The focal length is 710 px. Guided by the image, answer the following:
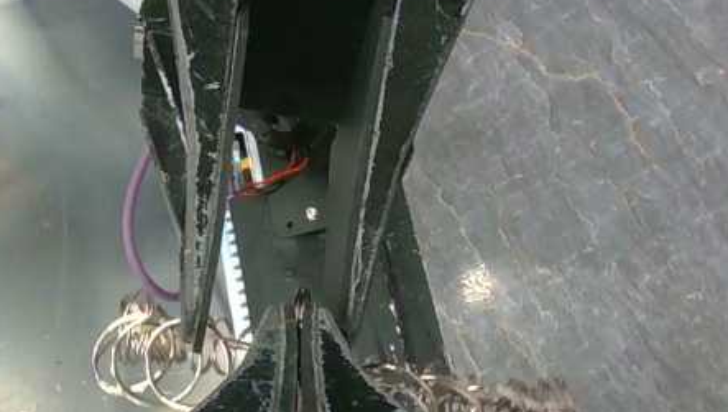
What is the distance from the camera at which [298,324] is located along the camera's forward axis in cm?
13.1

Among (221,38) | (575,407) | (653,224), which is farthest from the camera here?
(653,224)

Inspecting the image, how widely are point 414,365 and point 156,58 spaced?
407mm

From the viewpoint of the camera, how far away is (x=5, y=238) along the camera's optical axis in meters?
0.617

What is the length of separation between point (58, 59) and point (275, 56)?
0.576 metres

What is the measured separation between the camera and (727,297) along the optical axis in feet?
1.676

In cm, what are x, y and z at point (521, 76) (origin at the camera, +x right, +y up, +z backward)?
(12.7, 10.5, -59.4)

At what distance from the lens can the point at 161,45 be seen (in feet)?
0.578

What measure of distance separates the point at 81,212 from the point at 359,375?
571 millimetres

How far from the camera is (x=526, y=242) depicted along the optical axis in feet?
1.795

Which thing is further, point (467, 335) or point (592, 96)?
point (592, 96)

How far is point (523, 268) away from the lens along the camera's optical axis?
54.0 centimetres

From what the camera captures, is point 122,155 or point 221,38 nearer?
point 221,38

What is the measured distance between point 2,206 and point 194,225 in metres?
0.569

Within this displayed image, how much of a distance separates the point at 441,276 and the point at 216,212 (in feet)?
1.365

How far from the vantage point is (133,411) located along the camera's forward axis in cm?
54.5

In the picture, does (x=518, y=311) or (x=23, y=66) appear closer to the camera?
(x=518, y=311)

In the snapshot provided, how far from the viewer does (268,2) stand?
0.168 metres

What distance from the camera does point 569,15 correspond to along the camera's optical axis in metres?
0.606

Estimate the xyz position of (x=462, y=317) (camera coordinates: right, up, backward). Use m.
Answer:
(0.073, -0.084, -0.536)

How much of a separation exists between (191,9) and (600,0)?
1.746 feet

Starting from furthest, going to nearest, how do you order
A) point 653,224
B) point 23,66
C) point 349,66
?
point 23,66 → point 653,224 → point 349,66

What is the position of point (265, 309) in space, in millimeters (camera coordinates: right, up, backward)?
(-79, -83, -556)
